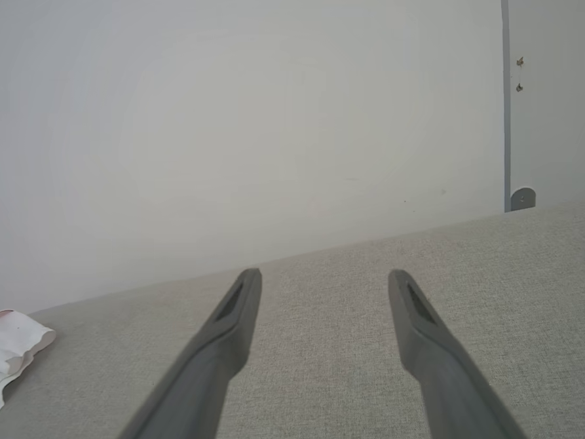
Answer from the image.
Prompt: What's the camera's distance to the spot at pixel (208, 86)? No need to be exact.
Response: The spot at pixel (208, 86) is at a depth of 531 mm.

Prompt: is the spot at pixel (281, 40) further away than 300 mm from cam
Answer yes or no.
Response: yes

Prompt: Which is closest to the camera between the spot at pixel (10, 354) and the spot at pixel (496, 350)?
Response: Of the spot at pixel (10, 354) and the spot at pixel (496, 350), nearest the camera position is the spot at pixel (496, 350).

